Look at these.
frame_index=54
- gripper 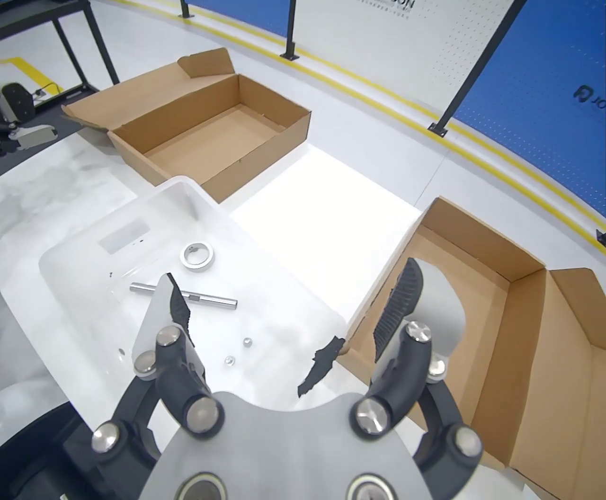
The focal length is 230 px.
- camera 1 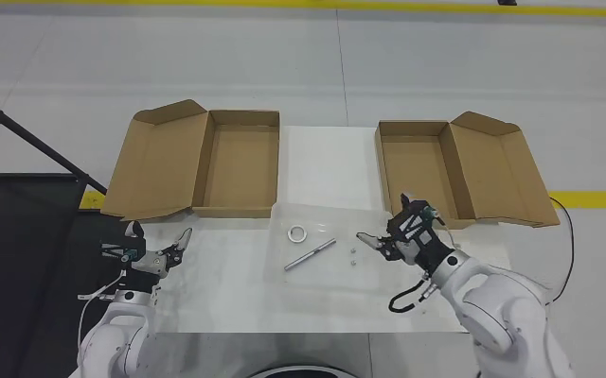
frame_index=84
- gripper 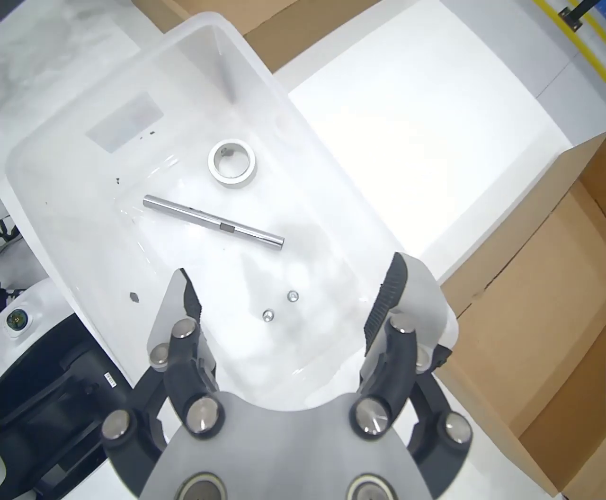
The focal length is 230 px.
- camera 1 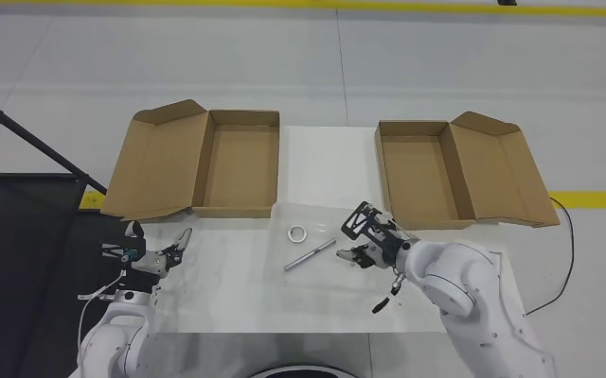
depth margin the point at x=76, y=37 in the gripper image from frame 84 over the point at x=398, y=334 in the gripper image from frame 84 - 186 millimetres
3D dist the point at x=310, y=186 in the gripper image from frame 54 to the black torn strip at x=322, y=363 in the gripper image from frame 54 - 330 millimetres
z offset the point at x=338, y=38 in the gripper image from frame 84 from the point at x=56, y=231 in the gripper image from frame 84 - 120 millimetres
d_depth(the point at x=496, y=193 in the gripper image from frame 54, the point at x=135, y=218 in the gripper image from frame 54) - 1144 millimetres
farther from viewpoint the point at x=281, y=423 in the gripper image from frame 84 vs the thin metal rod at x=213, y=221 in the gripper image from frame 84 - the thin metal rod at x=213, y=221 in the gripper image from frame 84
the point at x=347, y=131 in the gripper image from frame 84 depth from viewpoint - 265 millimetres
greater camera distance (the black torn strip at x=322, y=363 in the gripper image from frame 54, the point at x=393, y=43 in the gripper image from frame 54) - the point at x=393, y=43 in the gripper image from frame 54
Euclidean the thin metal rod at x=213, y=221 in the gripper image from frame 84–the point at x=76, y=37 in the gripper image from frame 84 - 325 millimetres
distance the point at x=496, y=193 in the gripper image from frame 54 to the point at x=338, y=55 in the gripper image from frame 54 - 1468 millimetres
